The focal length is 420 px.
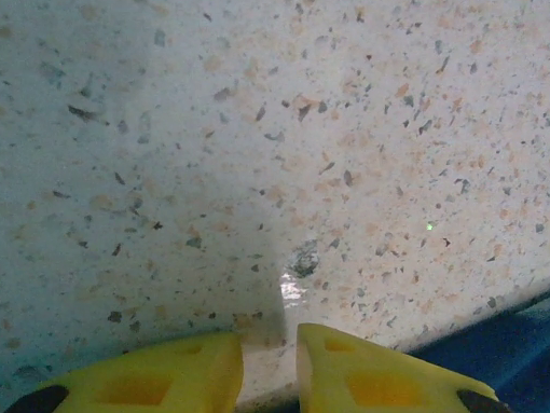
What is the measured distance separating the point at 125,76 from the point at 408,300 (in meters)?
0.088

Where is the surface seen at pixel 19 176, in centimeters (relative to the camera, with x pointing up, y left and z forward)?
(0.5, 3.9, 6.1)

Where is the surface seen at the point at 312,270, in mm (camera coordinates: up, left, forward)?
(-14, -8, 94)

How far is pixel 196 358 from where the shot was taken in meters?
0.073

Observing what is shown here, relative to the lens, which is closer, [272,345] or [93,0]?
[93,0]

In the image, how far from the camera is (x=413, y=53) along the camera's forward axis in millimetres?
87

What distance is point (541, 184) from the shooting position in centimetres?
12.2

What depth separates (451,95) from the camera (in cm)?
9.5

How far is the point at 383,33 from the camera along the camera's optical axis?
8.2 centimetres

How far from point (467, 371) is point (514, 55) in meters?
0.082

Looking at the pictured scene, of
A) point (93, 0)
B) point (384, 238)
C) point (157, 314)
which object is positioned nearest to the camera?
point (93, 0)

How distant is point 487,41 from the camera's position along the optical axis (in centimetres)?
9.5

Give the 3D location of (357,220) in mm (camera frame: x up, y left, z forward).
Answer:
(-3, -18, 95)

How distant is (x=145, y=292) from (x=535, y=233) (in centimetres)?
11.4

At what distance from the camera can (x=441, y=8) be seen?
0.086 meters

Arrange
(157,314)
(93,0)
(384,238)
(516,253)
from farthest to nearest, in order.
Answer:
(516,253) > (384,238) > (157,314) > (93,0)

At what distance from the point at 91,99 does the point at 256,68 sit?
0.092ft

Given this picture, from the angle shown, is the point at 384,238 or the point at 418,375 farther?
the point at 384,238

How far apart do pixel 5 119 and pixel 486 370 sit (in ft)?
0.419

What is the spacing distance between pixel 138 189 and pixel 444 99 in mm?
69

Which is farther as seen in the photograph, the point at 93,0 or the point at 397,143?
the point at 397,143

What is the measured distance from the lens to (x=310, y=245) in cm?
9.1

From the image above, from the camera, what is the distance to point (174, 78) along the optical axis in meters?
0.067
